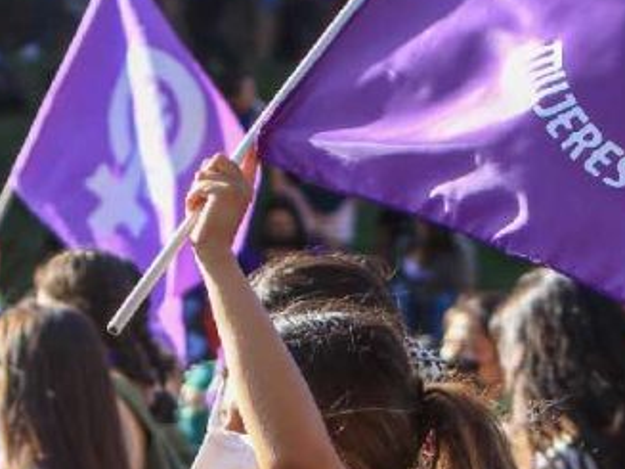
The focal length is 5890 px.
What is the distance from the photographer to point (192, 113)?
1457cm

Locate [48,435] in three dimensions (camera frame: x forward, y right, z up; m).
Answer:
(10.66, -0.48, -0.36)

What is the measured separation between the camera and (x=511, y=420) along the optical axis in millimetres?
11694

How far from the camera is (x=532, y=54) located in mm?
8698

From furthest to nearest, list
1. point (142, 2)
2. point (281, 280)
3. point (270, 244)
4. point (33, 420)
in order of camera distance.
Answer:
point (270, 244), point (142, 2), point (33, 420), point (281, 280)

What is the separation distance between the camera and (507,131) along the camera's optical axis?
8505mm

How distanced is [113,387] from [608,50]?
2.55 metres

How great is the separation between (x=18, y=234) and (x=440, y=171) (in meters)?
19.8

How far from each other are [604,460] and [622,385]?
199mm

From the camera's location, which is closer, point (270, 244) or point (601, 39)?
point (601, 39)

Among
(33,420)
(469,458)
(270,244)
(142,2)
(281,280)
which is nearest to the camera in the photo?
(469,458)

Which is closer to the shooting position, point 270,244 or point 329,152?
point 329,152

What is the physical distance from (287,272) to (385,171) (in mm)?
222

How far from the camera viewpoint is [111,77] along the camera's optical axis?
14738 mm

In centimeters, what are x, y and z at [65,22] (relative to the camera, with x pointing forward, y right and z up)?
(3549, -148, 128)

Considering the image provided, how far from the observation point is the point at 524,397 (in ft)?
38.7

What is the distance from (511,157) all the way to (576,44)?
298 mm

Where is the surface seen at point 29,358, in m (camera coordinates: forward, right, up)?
(10.64, -0.51, -0.22)

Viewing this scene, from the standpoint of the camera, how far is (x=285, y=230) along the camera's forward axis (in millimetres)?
27292

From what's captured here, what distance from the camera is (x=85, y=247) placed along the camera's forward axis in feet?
44.6

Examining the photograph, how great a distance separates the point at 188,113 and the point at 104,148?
0.85ft
